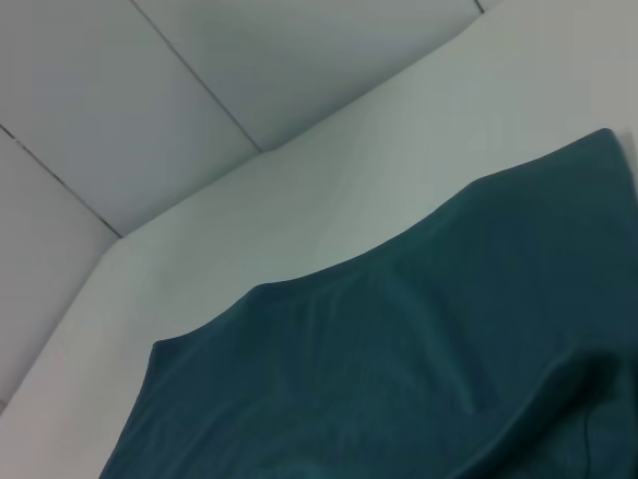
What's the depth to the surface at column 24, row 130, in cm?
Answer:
It's about 111.9 centimetres away.
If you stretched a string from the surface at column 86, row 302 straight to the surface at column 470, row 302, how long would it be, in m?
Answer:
Roughly 0.787 metres in a straight line.
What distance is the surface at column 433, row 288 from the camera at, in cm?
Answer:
I'd say 51.0 centimetres.
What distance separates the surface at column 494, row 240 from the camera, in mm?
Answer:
I'd estimate 504 millimetres.
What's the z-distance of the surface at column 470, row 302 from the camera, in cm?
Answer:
The depth is 47.0 centimetres.
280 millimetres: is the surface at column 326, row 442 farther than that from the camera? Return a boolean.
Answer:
True
